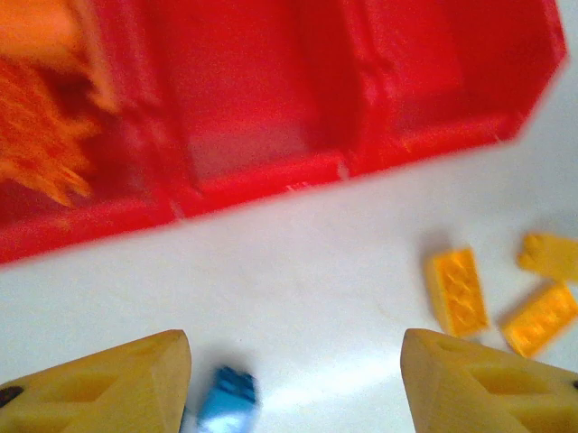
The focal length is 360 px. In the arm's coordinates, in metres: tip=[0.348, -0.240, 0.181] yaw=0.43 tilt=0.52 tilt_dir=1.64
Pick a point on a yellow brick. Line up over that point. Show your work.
Yellow brick: pixel (548, 313)
Where the gripper would land: (250, 273)
Error right in the picture ≈ 0.237 m
Error up in the picture ≈ -0.039 m
Picture right, in the arm's axes = (cos(yaw), sin(yaw)) = (cos(0.43), sin(0.43)) = (0.909, 0.417)
Picture up, in the arm's axes = (-sin(yaw), cos(yaw)) = (-0.417, 0.909)
Move = error right · picture right + error up · picture up = 0.237 · (0.909, 0.417) + (-0.039) · (-0.417, 0.909) = (0.232, 0.063) m
New position = tip + move = (0.348, -0.240) + (0.232, 0.063) = (0.580, -0.177) m
Distance to move = √(0.232² + 0.063²) = 0.240 m
Lined up before moving (within 0.02 m)? 0.240 ≥ 0.02, so no
